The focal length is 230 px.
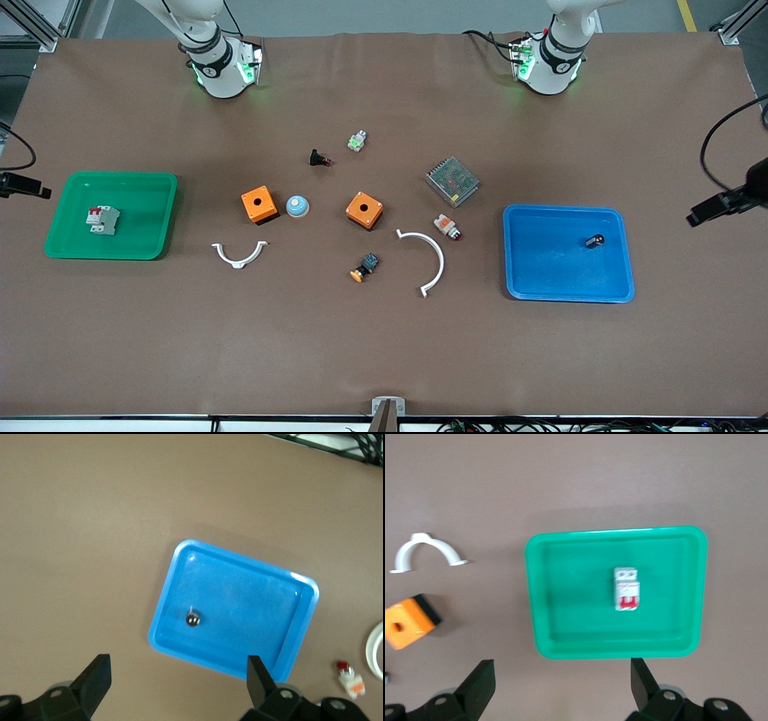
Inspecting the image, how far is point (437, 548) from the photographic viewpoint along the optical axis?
471 mm

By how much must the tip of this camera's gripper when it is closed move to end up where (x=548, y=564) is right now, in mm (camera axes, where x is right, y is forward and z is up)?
(-49, 304, 88)

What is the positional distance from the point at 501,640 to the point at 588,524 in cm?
31.7

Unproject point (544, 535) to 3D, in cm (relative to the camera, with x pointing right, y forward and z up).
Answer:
(-6.2, 42.7, 7.8)

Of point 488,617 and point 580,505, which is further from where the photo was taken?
point 488,617

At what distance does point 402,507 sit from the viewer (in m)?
0.453

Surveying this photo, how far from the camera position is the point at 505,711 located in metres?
0.574

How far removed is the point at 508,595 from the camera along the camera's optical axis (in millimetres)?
490

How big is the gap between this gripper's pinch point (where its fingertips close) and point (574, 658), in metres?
0.343

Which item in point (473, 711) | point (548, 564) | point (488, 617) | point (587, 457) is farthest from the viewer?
point (488, 617)

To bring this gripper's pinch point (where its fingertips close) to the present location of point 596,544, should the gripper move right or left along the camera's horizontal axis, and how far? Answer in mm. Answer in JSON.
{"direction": "right", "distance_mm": 47}

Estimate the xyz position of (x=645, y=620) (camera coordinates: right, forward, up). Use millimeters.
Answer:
(142, 486, -88)

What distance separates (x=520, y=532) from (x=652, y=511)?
0.837ft

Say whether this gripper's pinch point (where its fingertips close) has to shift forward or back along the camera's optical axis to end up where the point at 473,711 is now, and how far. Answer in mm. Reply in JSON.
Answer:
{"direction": "back", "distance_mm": 45}

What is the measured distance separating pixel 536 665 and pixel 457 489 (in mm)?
404

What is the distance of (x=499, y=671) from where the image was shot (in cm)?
54.3

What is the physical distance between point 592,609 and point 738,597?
296 millimetres

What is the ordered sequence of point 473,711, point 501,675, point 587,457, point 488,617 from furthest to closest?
1. point 501,675
2. point 488,617
3. point 587,457
4. point 473,711

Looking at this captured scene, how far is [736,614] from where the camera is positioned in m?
0.471

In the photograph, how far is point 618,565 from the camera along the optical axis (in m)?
0.460

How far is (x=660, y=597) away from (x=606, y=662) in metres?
0.188

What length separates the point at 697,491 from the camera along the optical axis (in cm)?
41.5

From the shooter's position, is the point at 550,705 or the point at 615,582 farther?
the point at 550,705

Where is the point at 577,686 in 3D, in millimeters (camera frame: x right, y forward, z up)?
(0, 540, -252)

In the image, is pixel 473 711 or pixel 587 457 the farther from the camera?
pixel 587 457

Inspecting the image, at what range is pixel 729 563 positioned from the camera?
0.444m

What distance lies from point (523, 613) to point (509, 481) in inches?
10.54
